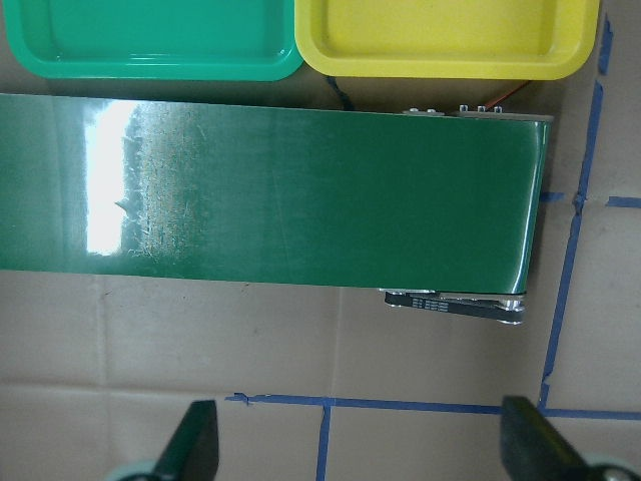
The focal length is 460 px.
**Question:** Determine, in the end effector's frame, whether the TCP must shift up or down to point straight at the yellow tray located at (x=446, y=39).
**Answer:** For pointing at the yellow tray located at (x=446, y=39), the required vertical shift in the end effector's frame is up.

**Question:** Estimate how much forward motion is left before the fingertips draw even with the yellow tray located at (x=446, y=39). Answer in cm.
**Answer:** The yellow tray located at (x=446, y=39) is 28.8 centimeters ahead.

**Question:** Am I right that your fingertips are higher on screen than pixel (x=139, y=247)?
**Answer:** No.

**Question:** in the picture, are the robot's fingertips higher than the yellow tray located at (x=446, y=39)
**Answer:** No.

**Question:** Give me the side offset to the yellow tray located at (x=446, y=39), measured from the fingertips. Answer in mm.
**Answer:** Around 101 millimeters to the right.

